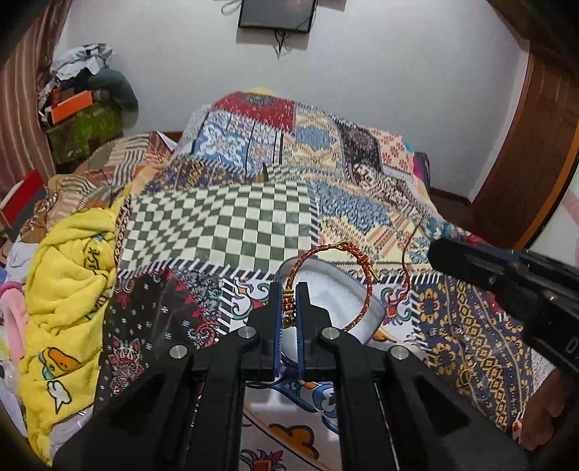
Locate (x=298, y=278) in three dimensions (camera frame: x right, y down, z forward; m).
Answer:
(0.007, 0.038, 0.185)

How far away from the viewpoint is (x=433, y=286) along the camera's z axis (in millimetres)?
228

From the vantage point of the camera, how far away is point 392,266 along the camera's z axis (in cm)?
22.9

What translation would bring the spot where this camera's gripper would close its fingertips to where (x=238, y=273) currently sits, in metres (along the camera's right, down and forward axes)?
(-0.049, 0.004, 0.076)

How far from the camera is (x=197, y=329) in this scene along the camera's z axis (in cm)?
16.3

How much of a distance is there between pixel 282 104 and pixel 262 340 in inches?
28.12

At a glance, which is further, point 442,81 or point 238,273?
point 442,81

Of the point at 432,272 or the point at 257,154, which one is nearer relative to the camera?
the point at 432,272

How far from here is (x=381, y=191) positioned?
1.795 ft

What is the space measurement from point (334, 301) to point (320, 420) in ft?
0.33

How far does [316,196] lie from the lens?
28.4 cm

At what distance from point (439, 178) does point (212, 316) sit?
206.9 centimetres

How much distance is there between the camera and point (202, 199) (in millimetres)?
267

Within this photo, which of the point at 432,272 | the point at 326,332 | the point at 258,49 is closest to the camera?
the point at 326,332

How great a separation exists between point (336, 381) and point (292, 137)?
1.988ft

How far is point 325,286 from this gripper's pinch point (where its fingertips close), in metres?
0.07

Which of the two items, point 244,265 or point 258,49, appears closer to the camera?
point 244,265

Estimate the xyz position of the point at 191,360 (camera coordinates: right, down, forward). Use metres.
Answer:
(-0.035, 0.045, 0.064)

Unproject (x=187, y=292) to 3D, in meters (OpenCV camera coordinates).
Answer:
(-0.092, 0.053, 0.180)

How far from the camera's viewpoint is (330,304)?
17.8 cm

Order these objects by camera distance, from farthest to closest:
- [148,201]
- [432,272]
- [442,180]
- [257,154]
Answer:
[442,180]
[257,154]
[148,201]
[432,272]

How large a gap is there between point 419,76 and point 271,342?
167.7 centimetres

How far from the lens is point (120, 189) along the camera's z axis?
0.57 metres

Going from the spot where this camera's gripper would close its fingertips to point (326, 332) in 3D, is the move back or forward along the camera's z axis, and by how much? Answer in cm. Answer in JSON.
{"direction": "back", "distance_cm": 5.3}

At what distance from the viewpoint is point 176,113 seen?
118.5 cm

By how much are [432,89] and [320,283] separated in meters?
1.67

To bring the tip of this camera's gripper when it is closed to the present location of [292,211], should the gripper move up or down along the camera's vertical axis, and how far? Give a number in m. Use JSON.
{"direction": "up", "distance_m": 0.060}
